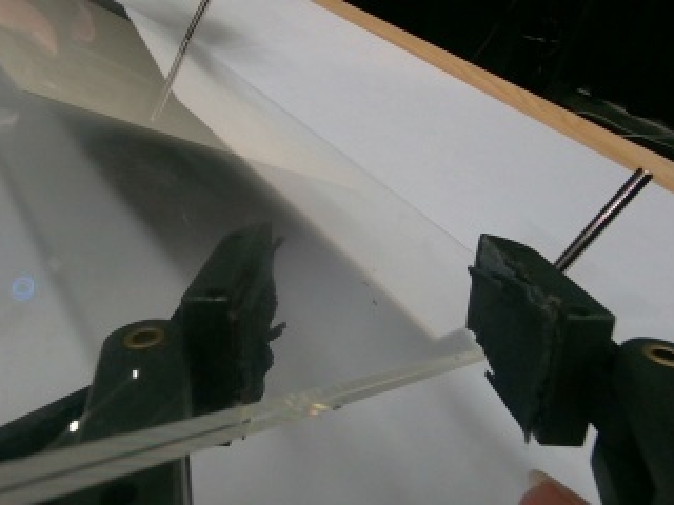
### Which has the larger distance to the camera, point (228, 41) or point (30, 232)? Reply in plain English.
Point (228, 41) sits farther back.

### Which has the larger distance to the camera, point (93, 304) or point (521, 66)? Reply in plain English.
Point (521, 66) sits farther back.

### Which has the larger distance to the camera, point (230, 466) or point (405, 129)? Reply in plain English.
Point (405, 129) sits farther back.

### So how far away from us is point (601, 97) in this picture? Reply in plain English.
Somewhere near 1.961 m.

